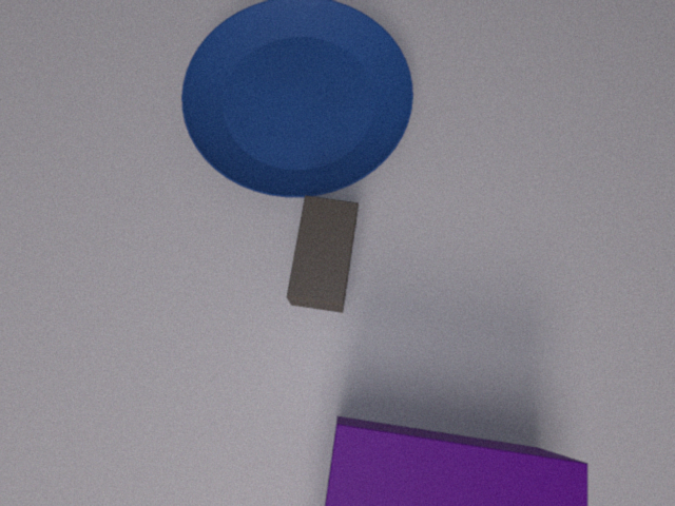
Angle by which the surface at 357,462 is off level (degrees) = 0
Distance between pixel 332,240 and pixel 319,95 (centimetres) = 11.4
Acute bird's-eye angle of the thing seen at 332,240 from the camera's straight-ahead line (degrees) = 9
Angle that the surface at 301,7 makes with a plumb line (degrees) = 61
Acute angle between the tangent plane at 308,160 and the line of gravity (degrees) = 90
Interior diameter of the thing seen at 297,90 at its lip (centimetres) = 14.9
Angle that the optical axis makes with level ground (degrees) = 74
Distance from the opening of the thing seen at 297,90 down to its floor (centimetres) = 1.1
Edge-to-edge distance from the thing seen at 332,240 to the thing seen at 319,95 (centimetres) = 0.4
